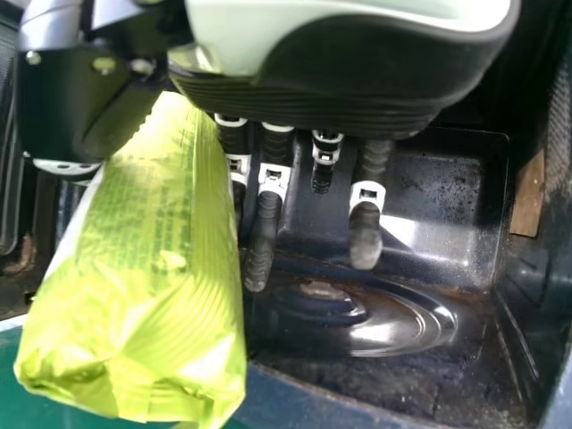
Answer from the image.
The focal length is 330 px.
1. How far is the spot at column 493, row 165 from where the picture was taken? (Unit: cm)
~33.9 cm
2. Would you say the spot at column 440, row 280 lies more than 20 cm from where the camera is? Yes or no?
yes
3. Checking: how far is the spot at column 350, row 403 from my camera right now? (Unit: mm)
~119 mm
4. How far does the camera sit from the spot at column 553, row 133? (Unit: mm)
~153 mm
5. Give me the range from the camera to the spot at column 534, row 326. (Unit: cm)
~14.5 cm
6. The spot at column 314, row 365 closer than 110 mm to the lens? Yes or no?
no
